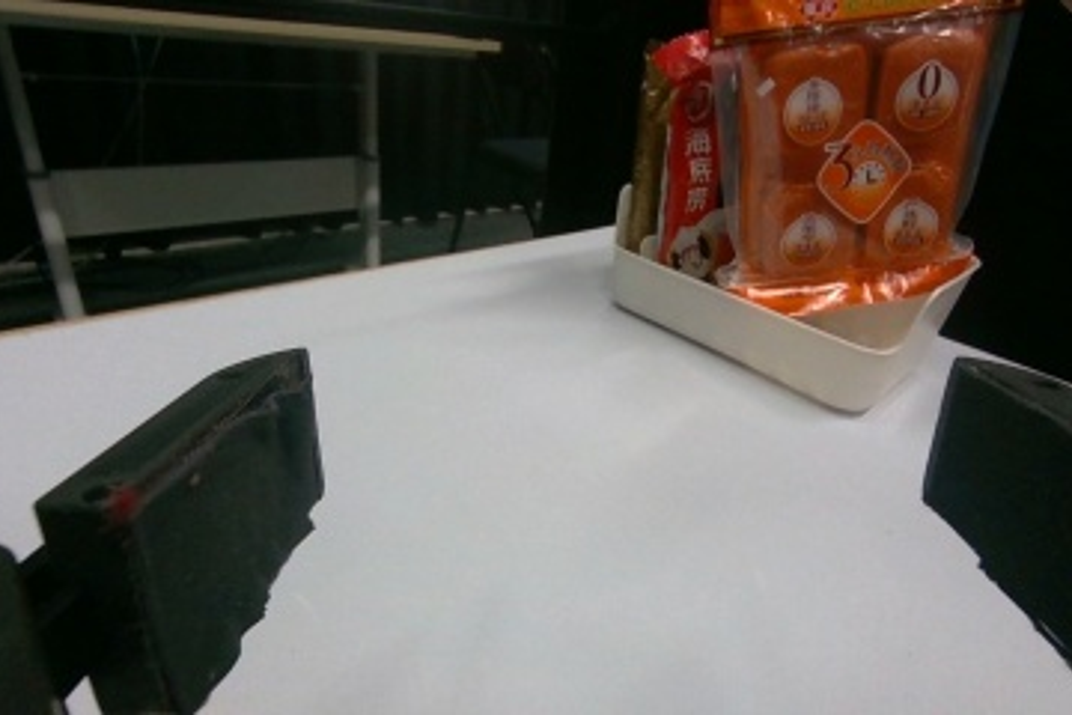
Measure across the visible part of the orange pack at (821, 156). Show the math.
Physical span: about 15.7 cm
Endpoints: (725, 156), (975, 156)
Apparent span = 975 - 725 = 250 px
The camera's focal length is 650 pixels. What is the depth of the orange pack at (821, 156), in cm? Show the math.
Depth = focal length * physical span / apparent span = 650 * 15.7 / 250 = 40.8 cm
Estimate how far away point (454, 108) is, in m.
2.42
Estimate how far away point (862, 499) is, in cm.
34.2
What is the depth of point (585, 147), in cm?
150.0
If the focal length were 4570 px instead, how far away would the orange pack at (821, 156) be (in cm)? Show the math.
Depth = focal length * physical span / apparent span = 4570 * 15.7 / 250 = 287.0 cm
